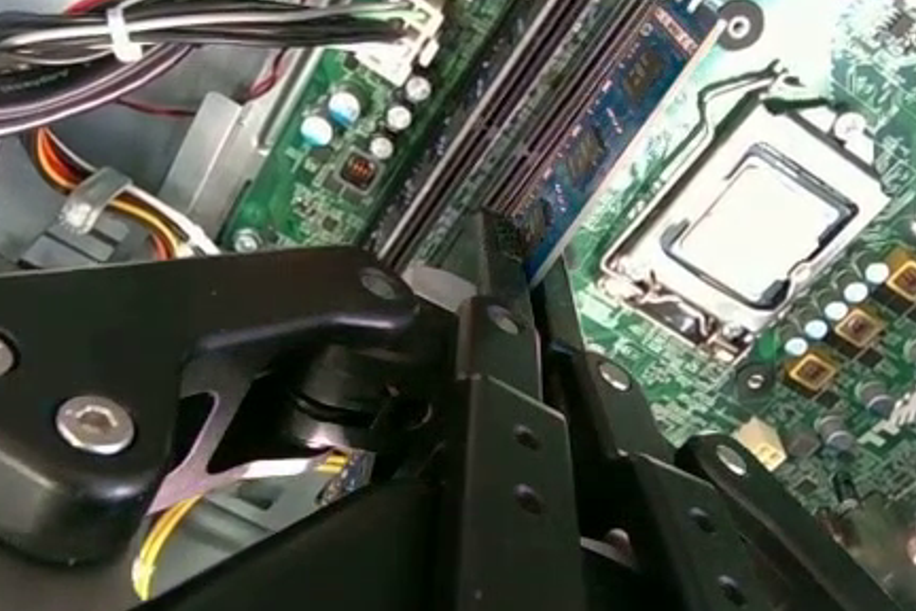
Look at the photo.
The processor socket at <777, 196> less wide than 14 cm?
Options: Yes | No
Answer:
Yes
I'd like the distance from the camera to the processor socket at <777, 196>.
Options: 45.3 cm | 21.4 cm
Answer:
21.4 cm
